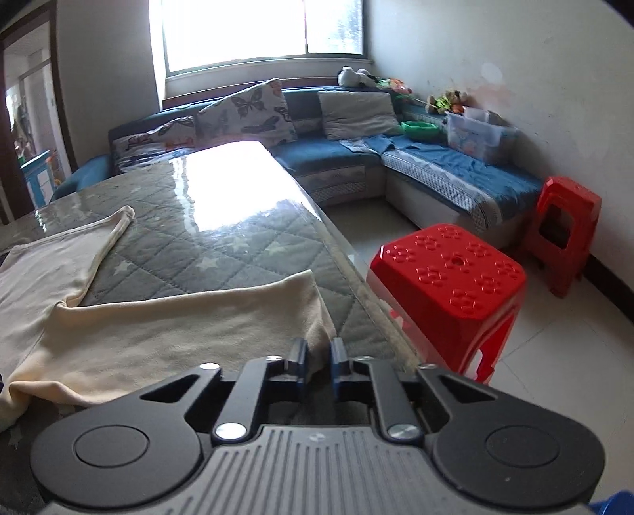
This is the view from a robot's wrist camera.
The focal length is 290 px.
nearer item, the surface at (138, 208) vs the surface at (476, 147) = The surface at (138, 208).
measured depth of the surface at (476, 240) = 2.0 ft.
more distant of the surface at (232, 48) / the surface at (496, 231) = The surface at (232, 48).
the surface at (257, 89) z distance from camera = 5.4 ft.
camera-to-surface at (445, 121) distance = 5.4 ft.
